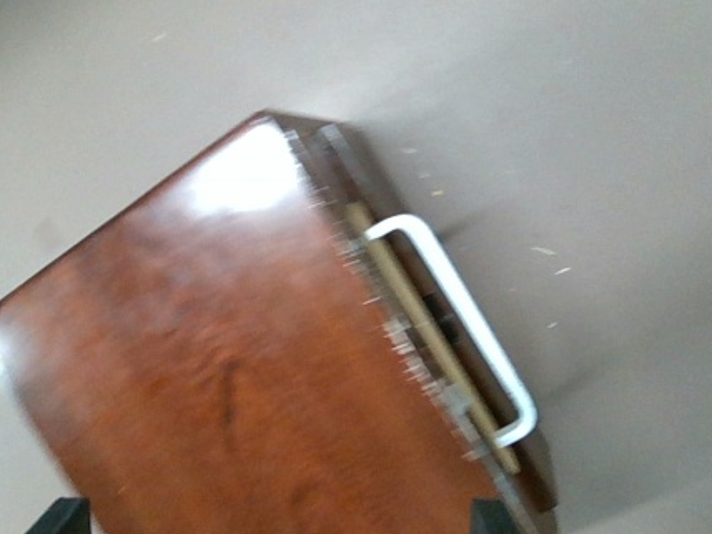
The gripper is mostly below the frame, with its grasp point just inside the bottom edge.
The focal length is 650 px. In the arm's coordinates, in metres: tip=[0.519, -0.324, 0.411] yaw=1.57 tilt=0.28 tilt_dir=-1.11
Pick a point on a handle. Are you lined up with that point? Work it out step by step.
Handle: at (411, 227)
Where the gripper would land: (408, 286)
Offset right in the image ~ 0.001 m
Offset up in the image ~ 0.037 m
Image right, in the arm's axes = (cos(yaw), sin(yaw)) = (cos(1.57), sin(1.57)) = (0.001, 1.000)
Image up, in the arm's axes = (-sin(yaw), cos(yaw)) = (-1.000, 0.001)
Move = offset right * image right + offset up * image up = 0.001 * (0.001, 1.000) + 0.037 * (-1.000, 0.001) = (-0.037, 0.001) m
Goal = tip + move = (0.519, -0.324) + (-0.037, 0.001) = (0.482, -0.323) m
Length of the move = sqrt((-0.037)**2 + 0.001**2) = 0.037 m
Lined up (within 0.02 m)? 0.037 >= 0.02, so no
